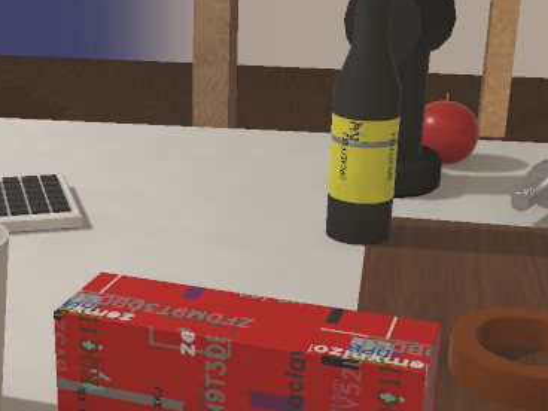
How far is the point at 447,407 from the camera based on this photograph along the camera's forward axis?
64.3 cm

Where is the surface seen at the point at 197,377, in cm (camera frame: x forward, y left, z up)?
(56.7, 4.3, -9.7)

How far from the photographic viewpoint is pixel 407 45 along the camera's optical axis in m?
0.996

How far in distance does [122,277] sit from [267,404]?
0.133 m

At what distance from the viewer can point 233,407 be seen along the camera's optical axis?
56.6 centimetres

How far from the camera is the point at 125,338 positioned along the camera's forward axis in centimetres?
57.3

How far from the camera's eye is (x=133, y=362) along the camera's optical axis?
22.69 inches

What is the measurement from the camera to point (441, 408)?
2.101 ft

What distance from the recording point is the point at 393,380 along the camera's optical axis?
20.98 inches

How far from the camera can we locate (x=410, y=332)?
1.873ft

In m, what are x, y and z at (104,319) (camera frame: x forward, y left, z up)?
(0.573, 0.097, -0.065)

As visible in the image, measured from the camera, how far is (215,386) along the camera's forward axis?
56.6 centimetres

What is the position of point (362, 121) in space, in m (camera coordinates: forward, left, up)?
(0.877, -0.077, 0.073)
